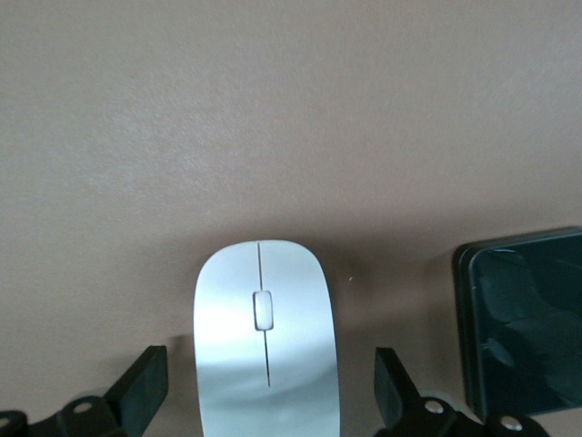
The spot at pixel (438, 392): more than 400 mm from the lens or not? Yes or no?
no
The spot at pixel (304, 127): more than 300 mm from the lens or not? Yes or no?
no
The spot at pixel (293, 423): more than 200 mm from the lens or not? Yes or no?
no
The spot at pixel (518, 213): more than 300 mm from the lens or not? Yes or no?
no
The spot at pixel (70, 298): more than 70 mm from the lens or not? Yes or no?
yes
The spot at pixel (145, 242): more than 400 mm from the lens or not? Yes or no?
no
